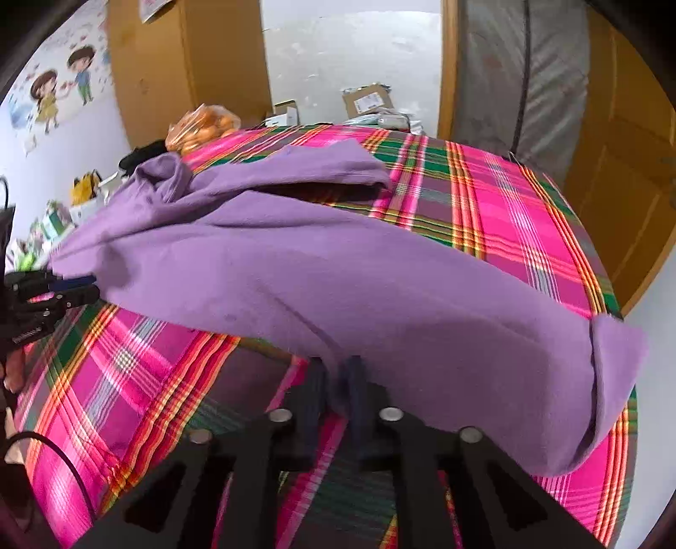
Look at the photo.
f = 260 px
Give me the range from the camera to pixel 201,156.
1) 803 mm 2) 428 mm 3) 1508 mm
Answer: 2) 428 mm
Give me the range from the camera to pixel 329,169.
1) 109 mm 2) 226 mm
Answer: 2) 226 mm
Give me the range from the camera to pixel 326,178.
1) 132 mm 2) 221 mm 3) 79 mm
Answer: 2) 221 mm
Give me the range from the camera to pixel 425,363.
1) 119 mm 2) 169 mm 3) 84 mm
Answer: 1) 119 mm
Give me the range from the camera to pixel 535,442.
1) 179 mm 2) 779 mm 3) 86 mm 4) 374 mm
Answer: 3) 86 mm
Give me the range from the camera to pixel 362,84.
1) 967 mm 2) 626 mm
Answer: 1) 967 mm
